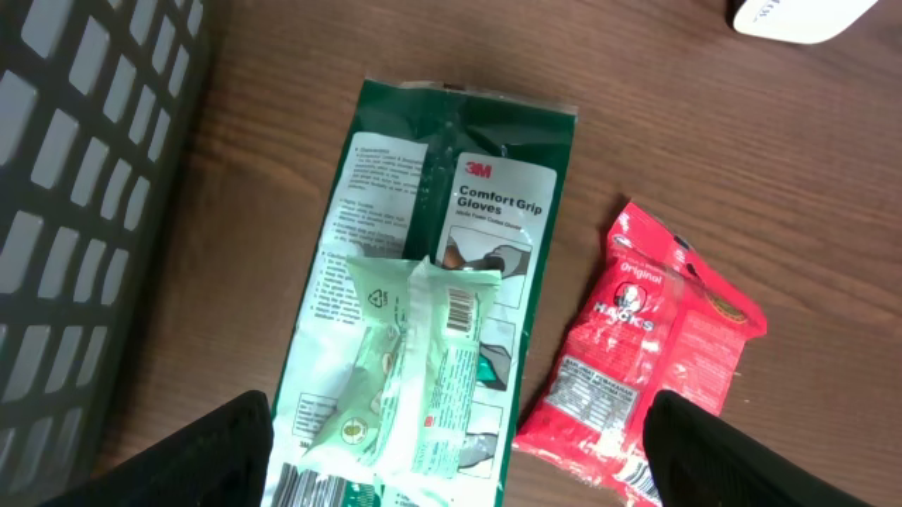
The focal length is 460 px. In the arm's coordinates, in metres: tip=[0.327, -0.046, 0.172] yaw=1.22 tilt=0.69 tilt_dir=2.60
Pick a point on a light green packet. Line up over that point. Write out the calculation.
Light green packet: at (389, 438)
Where the gripper would land: (409, 382)
Offset right in the image ≈ -0.008 m
Offset up in the image ≈ -0.027 m
Image right, in the arm's axes = (cos(yaw), sin(yaw)) = (cos(1.22), sin(1.22)) = (0.344, 0.939)
Image up, in the arm's axes = (-sin(yaw), cos(yaw)) = (-0.939, 0.344)
Move = offset right × image right + offset up × image up = -0.008 × (0.344, 0.939) + (-0.027) × (-0.939, 0.344) = (0.023, -0.017) m
New position = tip + move = (0.327, -0.046) + (0.023, -0.017) = (0.350, -0.063) m
Length of the move = √(0.023² + (-0.017)²) = 0.029 m
Lined up already (within 0.02 m)? 0.029 ≥ 0.02, so no
